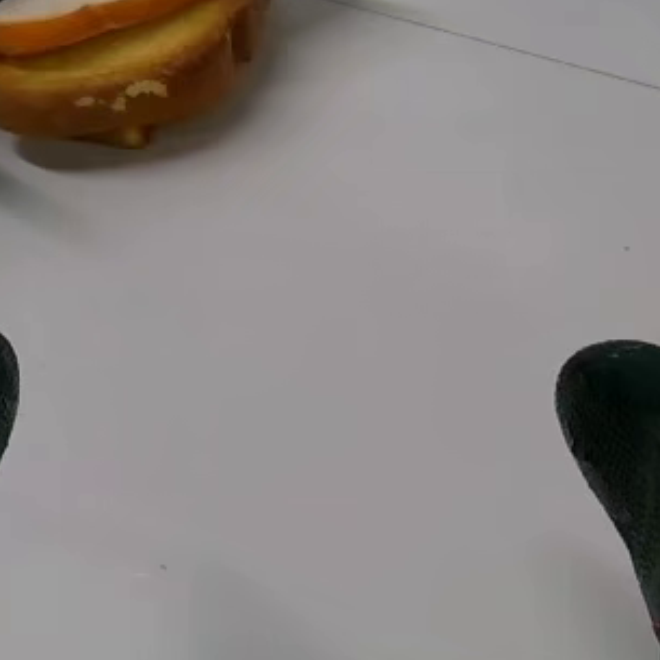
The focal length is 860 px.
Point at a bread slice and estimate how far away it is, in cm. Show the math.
Location: (124, 83)
Opposite edges: (103, 34), (131, 146)
Size in pixels = sqrt((131 - 103)^2 + (146 - 34)^2) = 115 px
Real size: about 3.9 cm
Depth = focal length * real size / size in pixels = 860 * 3.9 / 115 = 29.2 cm
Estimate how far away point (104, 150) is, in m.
0.313
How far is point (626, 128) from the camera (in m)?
0.266
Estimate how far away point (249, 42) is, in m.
0.314
